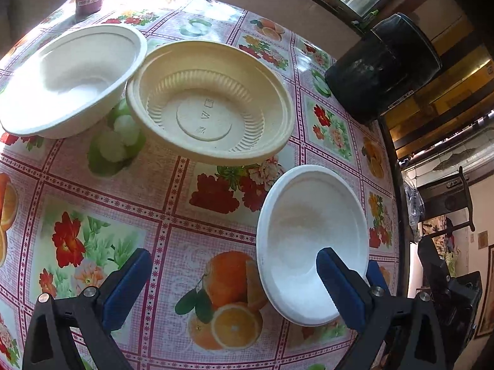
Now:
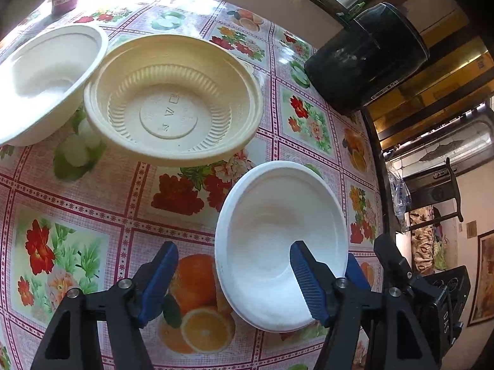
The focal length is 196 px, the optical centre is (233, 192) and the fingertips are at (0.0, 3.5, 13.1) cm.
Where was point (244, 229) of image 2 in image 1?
[277, 229]
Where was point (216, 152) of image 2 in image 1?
[252, 154]
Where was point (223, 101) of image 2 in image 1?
[255, 107]
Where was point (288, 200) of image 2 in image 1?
[316, 203]
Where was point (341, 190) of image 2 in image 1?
[361, 196]
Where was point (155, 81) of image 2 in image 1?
[190, 85]
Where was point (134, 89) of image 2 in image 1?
[170, 91]
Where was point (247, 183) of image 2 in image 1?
[283, 184]
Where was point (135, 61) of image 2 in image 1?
[172, 64]
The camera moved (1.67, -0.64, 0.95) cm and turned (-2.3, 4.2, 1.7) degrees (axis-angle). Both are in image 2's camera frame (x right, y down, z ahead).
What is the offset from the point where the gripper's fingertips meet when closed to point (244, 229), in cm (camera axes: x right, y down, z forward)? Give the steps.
Match in image 1: (277, 229)
Lens distortion: small
With the camera's turn undone = (277, 229) rotated by (2.3, -4.2, -1.7) degrees = (263, 219)
Shift in x = 263 - 244 = 19 px
Pixels from centre = 263 - 233 = 30 px
Depth = (focal length × move right - pixels from centre × move ahead) / shift = (196 × 1.67 - 30 × 0.95) / 19 = (327.32 - 28.5) / 19 = 298.82 / 19 = 15.7 cm
Right of the camera = (x - centre x) × depth / focal length = (244 - 233) × 15.7 / 196 = 0.9 cm
Down from the camera = (y - centre y) × depth / focal length = (229 - 192) × 15.7 / 196 = 3.0 cm
From the fingertips = (right, down, depth) - fingertips = (0.9, 3.0, 15.7) - (0.0, 3.5, 13.1) = (0.9, -0.5, 2.6) cm
Is that point where the fingertips would close? no
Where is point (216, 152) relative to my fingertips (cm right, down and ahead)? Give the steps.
Match in image 1: (252, 154)
Lens distortion: too large to triangulate
Depth by eye ≈ 11.8 cm
Right of the camera = (x - centre x) × depth / focal length = (216 - 233) × 11.8 / 196 = -1.0 cm
Down from the camera = (y - centre y) × depth / focal length = (152 - 192) × 11.8 / 196 = -2.4 cm
From the fingertips = (right, down, depth) - fingertips = (-1.0, -2.4, 11.8) - (0.0, 3.5, 13.1) = (-1.0, -5.9, -1.3) cm
Is that point where the fingertips would close? no
